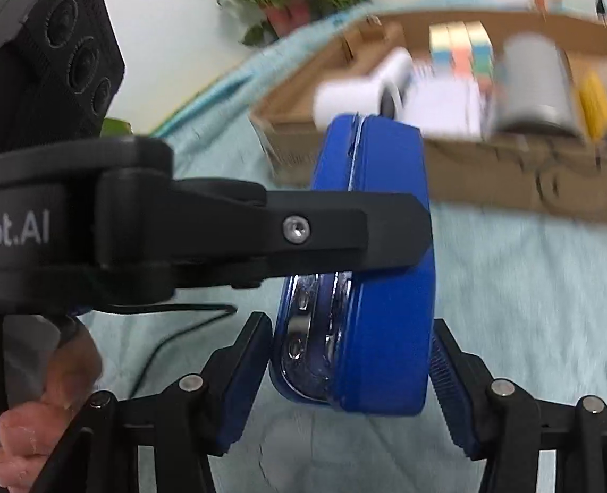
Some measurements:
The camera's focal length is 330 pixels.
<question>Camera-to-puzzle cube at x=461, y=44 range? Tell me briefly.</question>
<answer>Maybe 230mm.</answer>
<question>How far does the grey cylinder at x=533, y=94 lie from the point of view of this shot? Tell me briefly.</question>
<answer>It's about 161mm away.</answer>
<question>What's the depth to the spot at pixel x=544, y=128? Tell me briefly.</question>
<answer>Somewhere near 152mm.</answer>
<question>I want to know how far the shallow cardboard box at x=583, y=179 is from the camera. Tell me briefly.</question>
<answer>Its depth is about 153mm.</answer>
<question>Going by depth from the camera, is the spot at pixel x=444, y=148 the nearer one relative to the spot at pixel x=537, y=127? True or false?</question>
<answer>False.</answer>
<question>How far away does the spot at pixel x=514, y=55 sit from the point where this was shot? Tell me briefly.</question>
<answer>Its depth is about 203mm.</answer>
